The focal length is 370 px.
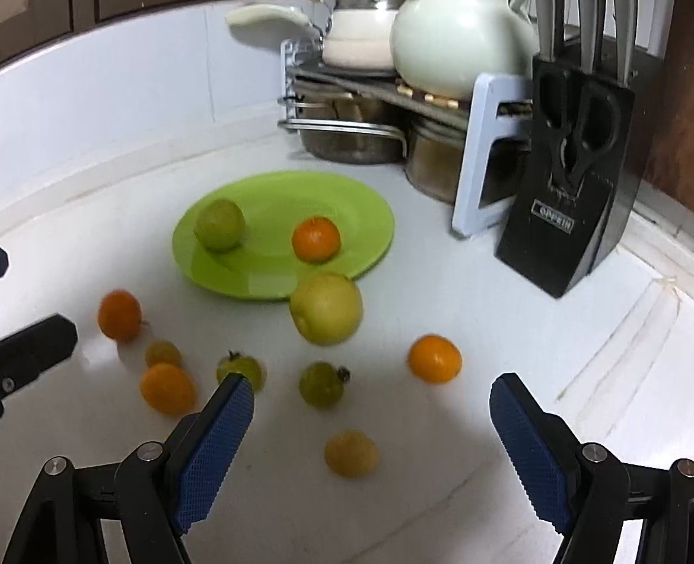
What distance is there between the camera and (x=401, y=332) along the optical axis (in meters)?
0.274

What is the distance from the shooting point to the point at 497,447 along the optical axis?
0.654ft

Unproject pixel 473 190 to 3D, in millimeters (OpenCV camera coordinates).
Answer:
(115, -84, 313)

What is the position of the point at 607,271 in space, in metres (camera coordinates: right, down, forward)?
(0.286, -0.011, 0.329)

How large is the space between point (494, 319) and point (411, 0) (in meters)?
0.315

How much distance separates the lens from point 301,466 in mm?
195

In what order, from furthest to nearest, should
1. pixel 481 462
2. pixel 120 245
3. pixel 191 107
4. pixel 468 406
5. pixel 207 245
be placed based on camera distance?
1. pixel 191 107
2. pixel 120 245
3. pixel 207 245
4. pixel 468 406
5. pixel 481 462

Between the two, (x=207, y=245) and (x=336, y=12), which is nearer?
(x=207, y=245)

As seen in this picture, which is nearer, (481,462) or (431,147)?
(481,462)

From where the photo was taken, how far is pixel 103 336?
0.264 m

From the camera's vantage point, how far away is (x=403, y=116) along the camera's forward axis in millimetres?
456

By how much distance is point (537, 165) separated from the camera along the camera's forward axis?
27.5 centimetres

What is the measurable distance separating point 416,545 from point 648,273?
39.4 cm

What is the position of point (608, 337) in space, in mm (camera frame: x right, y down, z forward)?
(230, 51, 261)

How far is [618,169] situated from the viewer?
0.683ft

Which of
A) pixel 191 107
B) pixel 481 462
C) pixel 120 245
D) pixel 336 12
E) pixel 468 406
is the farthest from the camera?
pixel 191 107

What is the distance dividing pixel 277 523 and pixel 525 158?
1.338 ft

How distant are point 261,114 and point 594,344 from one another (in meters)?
0.586

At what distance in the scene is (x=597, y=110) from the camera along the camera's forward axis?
182mm

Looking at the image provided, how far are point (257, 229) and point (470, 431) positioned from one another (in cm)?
28.0

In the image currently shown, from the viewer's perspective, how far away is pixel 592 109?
0.185 metres

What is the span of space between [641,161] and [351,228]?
0.300 m

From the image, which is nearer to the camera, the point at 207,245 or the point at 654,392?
the point at 654,392
